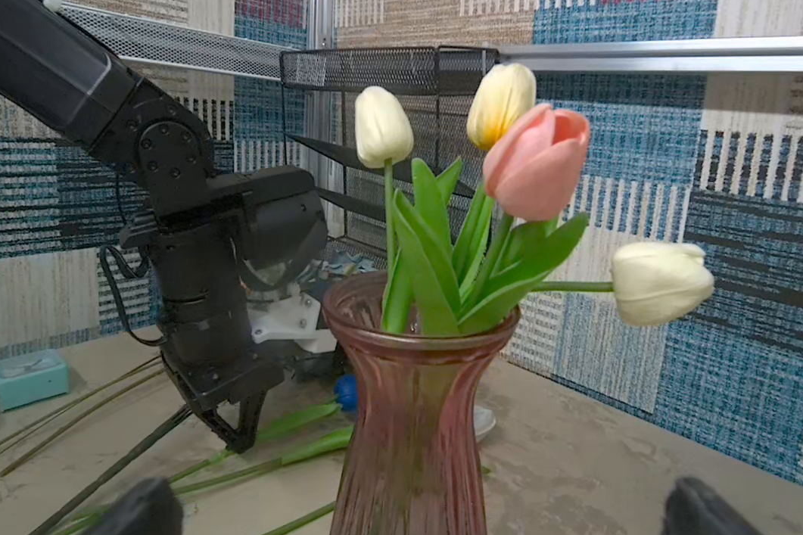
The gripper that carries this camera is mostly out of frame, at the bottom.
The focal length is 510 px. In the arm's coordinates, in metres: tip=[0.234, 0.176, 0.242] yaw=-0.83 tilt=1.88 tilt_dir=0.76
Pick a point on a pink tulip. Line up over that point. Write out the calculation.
Pink tulip: at (536, 157)
Going straight down, the gripper lands: below the picture
Offset right in the picture: about 0.038 m
Offset up in the picture: about 0.092 m
Picture right, in the arm's axes = (cos(yaw), sin(yaw)) = (cos(-0.83), sin(-0.83)) = (0.675, -0.738)
Picture up, in the arm's axes = (-sin(yaw), cos(yaw)) = (0.738, 0.675)
Move = offset right * picture right + offset up * picture up = 0.038 * (0.675, -0.738) + 0.092 * (0.738, 0.675) = (0.094, 0.034) m
Target = tip + move = (0.234, 0.176) + (0.094, 0.034) = (0.328, 0.210) m
Length of the move = sqrt(0.094^2 + 0.034^2) = 0.100 m
Already lined up (within 0.02 m)? 0.100 >= 0.02, so no
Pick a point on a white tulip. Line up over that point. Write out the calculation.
White tulip: at (663, 280)
Going straight down, the gripper lands: below the picture
Offset right in the picture: about 0.108 m
Offset up in the picture: about 0.130 m
Picture right, in the arm's axes = (cos(yaw), sin(yaw)) = (cos(-0.83), sin(-0.83)) = (0.675, -0.738)
Picture up, in the arm's axes = (-sin(yaw), cos(yaw)) = (0.738, 0.675)
Move = offset right * picture right + offset up * picture up = 0.108 * (0.675, -0.738) + 0.130 * (0.738, 0.675) = (0.169, 0.008) m
Target = tip + move = (0.234, 0.176) + (0.169, 0.008) = (0.403, 0.184) m
Length of the move = sqrt(0.169^2 + 0.008^2) = 0.169 m
Already lined up (within 0.02 m)? 0.169 >= 0.02, so no
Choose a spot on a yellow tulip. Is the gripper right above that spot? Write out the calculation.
Yellow tulip: at (506, 88)
Going straight down, the gripper lands: below the picture
Offset right in the picture: about 0.041 m
Offset up in the picture: about 0.182 m
Picture right, in the arm's axes = (cos(yaw), sin(yaw)) = (cos(-0.83), sin(-0.83)) = (0.675, -0.738)
Picture up, in the arm's axes = (-sin(yaw), cos(yaw)) = (0.738, 0.675)
Move = offset right * picture right + offset up * picture up = 0.041 * (0.675, -0.738) + 0.182 * (0.738, 0.675) = (0.162, 0.093) m
Target = tip + move = (0.234, 0.176) + (0.162, 0.093) = (0.396, 0.269) m
Length of the move = sqrt(0.162^2 + 0.093^2) = 0.187 m
Lined up (within 0.02 m)? 0.187 >= 0.02, so no
